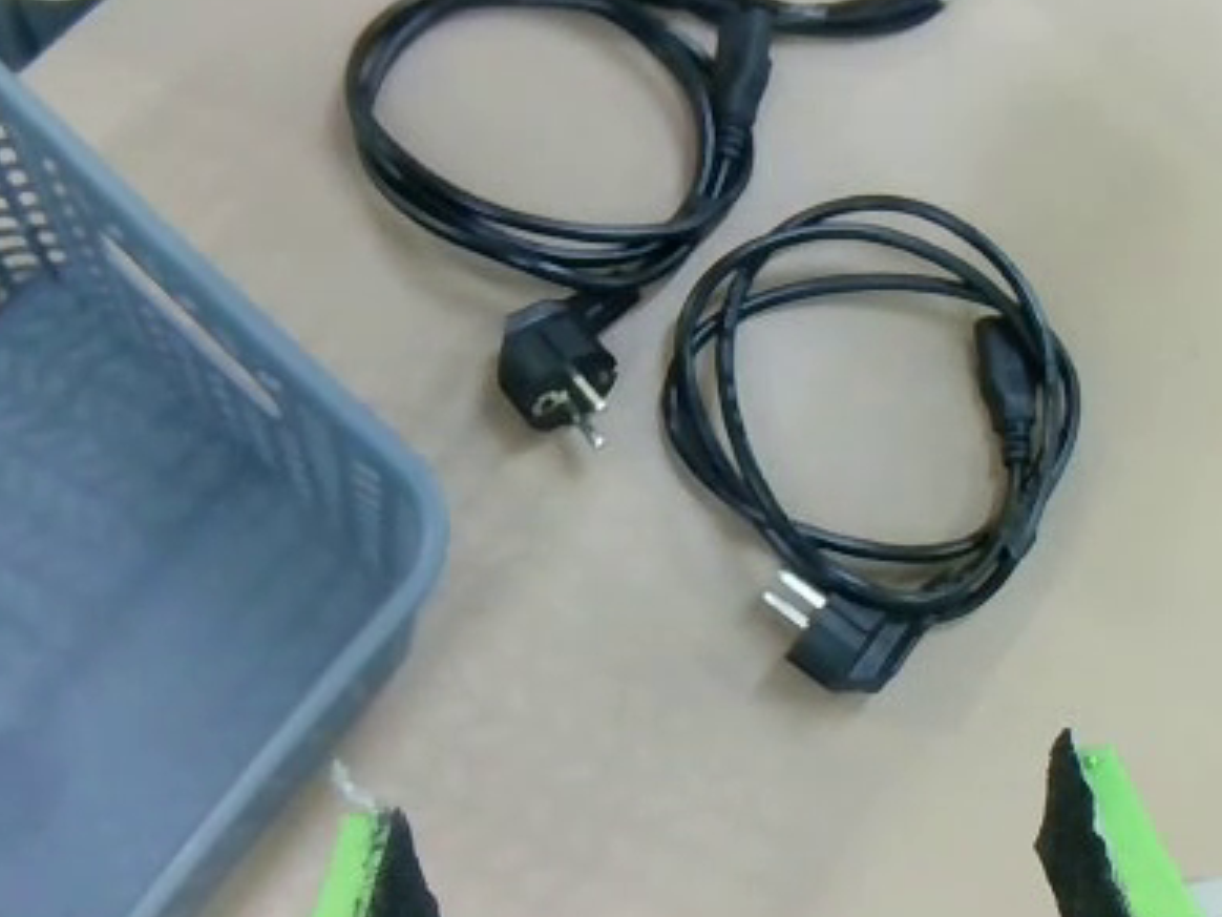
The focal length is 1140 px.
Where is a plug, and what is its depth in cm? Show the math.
Location: (848, 647)
Edge pixels: (778, 617), (900, 667)
Span in pixels = √((900 - 778)² + (667 - 617)²) = 132 px
True span ≈ 4.6 cm
Distance from the camera = focal length · true span / span in pixels = 1140 · 4.6 / 132 = 39.7 cm
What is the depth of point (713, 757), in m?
0.38
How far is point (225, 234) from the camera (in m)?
0.38
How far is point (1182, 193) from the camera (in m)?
0.50
